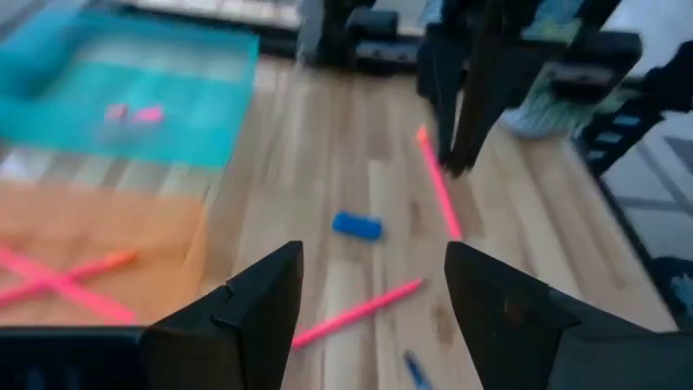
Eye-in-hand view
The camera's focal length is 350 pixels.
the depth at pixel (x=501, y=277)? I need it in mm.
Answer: 80 millimetres
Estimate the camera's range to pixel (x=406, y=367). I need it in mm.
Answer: 288 millimetres
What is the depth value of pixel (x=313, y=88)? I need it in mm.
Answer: 507 millimetres
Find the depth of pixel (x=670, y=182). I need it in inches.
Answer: 70.8 inches
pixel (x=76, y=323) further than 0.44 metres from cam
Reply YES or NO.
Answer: NO
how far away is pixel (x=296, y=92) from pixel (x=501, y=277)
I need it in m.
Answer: 0.460 metres
